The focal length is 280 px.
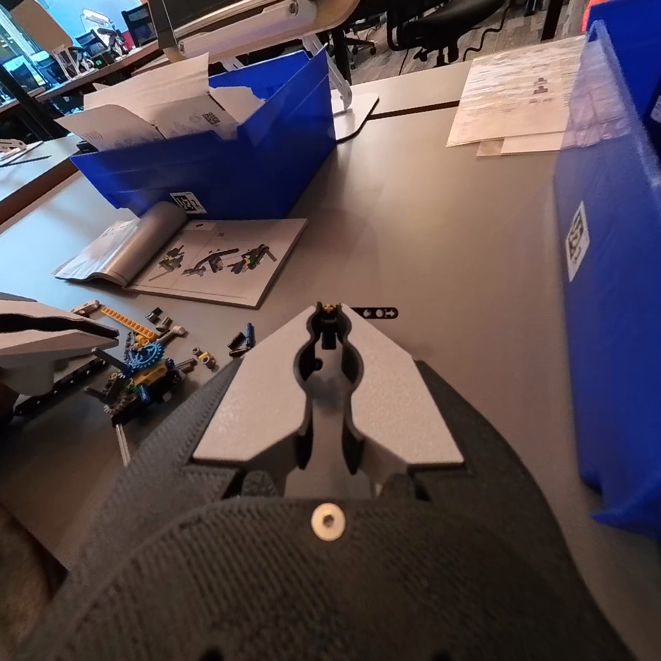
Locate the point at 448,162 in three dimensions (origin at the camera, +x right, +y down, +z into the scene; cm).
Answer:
(13.0, -18.6, 30.7)

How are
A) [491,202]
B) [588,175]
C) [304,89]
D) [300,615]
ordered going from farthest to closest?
[304,89]
[491,202]
[588,175]
[300,615]

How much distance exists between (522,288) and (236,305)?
0.763 ft

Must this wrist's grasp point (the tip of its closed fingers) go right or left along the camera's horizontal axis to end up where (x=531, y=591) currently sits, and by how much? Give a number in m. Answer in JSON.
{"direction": "right", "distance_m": 0.030}

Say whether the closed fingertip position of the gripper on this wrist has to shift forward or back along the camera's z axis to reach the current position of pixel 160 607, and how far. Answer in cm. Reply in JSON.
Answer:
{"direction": "back", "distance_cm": 11.2}

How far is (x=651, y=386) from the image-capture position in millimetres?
78

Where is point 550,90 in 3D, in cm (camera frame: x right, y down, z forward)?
(26.5, -29.0, 33.4)

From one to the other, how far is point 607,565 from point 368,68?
13.247 feet

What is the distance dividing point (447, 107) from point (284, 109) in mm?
251

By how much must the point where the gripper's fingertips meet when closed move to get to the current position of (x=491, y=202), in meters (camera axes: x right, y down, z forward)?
(0.146, -0.102, 0.099)

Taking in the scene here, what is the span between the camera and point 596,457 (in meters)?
0.11

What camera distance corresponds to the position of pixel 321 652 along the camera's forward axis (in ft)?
0.12

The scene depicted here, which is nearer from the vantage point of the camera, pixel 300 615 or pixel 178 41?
pixel 300 615

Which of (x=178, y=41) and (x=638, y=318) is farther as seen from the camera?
(x=178, y=41)

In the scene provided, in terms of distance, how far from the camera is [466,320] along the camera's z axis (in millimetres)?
191

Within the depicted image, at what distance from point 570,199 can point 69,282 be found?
0.56 metres

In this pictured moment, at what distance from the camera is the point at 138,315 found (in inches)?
11.59

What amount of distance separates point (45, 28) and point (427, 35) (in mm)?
2485

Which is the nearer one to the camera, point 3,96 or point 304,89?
point 304,89

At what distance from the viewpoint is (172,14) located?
0.37 metres

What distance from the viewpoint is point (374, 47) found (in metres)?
3.21

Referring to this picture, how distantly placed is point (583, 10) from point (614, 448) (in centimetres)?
232.2

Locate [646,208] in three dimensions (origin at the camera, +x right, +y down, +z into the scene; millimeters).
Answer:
(101, -39, 89)

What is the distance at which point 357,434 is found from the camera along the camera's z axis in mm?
71

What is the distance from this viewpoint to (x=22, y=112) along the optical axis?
9.405ft

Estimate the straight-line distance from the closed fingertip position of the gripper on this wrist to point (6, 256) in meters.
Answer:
0.69

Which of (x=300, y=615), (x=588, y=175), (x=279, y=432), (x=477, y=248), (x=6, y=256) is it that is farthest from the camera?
(x=6, y=256)
